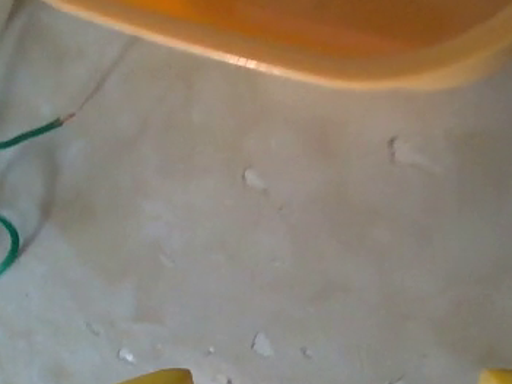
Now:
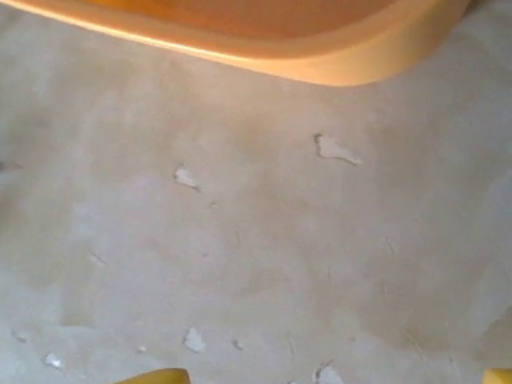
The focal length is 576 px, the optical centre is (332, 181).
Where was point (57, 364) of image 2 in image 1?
[130, 359]
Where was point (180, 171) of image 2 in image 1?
[249, 173]
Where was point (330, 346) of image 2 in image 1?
[402, 362]
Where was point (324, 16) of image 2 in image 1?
[402, 10]
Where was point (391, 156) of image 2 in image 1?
[472, 165]
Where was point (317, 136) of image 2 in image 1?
[392, 141]
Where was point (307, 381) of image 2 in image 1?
out of view
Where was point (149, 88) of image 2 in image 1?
[217, 84]
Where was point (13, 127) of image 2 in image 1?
[84, 122]
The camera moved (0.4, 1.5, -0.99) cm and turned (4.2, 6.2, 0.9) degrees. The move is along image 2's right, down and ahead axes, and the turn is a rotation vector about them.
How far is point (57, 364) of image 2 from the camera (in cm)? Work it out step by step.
Match in image 1: (130, 359)
Lens distortion: small
Without the rotation = (130, 359) rotated by (-4.2, -6.2, -0.9) degrees = (54, 420)
Parallax in y = 420 - 364 = 56 px
Pixels from centre = 420 - 181 = 239 px
Depth = (focal length × move down - pixels from centre × move ahead) / parallax = (576 × 1.5 - 239 × (-0.99)) / 56 = (864 - (-236.61)) / 56 = 1100.61 / 56 = 19.7 cm
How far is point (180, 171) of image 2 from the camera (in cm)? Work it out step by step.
Match in image 1: (249, 173)
Lens distortion: small
Without the rotation = (249, 173) rotated by (-4.2, -6.2, -0.9) degrees = (184, 217)
Parallax in y = 217 - 171 = 46 px
Pixels from centre = 217 - 181 = 36 px
Depth = (focal length × move down - pixels from centre × move ahead) / parallax = (576 × 1.5 - 36 × (-0.99)) / 46 = (864 - (-35.64)) / 46 = 899.64 / 46 = 19.6 cm
